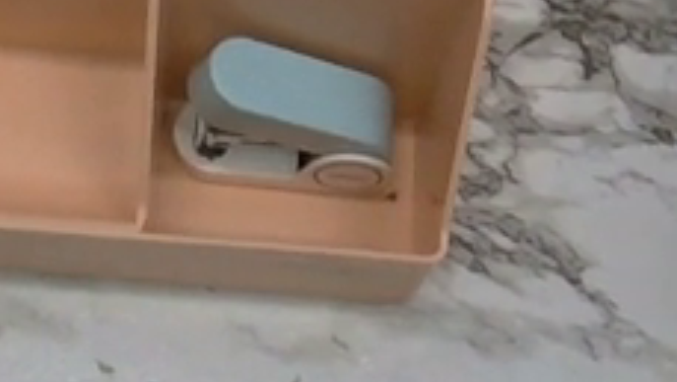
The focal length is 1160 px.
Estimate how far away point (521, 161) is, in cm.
37.2
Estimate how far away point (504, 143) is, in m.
0.374
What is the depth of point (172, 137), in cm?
35.6
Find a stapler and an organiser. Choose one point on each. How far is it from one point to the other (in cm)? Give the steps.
Stapler: at (273, 116), depth ≈ 31.7 cm
Organiser: at (19, 7), depth ≈ 31.5 cm
Difference in the image plane ≈ 7.5 cm
Depth difference = 31.7 - 31.5 = 0.2 cm
Total distance = √(difference in the image plane² + depth difference²) = √(7.5² + 0.2²) = 7.5 cm
